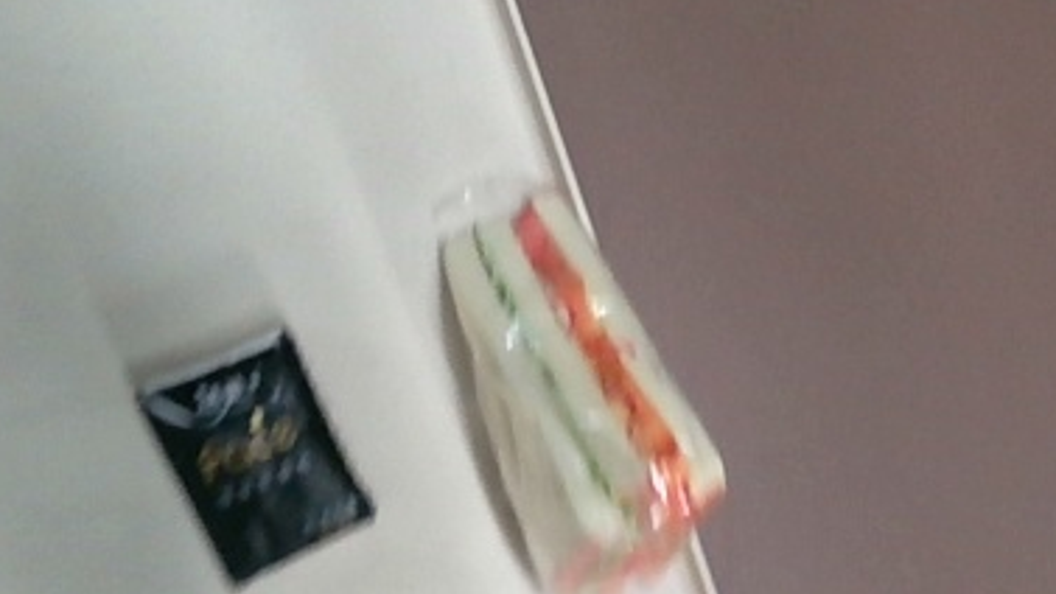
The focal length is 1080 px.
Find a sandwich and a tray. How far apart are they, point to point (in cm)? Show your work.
Sandwich: at (581, 396), depth ≈ 37.8 cm
Tray: at (32, 121), depth ≈ 36.3 cm
Gap in the image plane ≈ 20.8 cm
Depth gap = 37.8 − 36.3 = 1.5 cm
Total distance = √(gap in the image plane² + depth gap²) = √(20.8² + 1.5²) = 20.9 cm
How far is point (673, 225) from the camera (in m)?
0.423
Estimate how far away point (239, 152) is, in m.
0.381
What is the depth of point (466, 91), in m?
0.400
